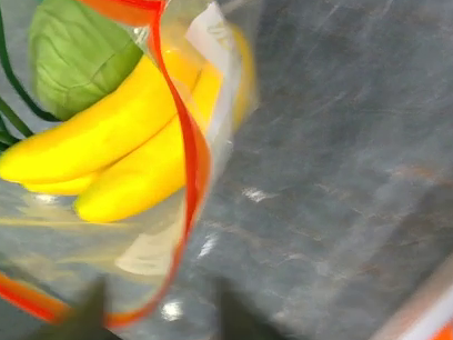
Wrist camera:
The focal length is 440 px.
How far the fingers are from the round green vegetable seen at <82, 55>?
17.9 cm
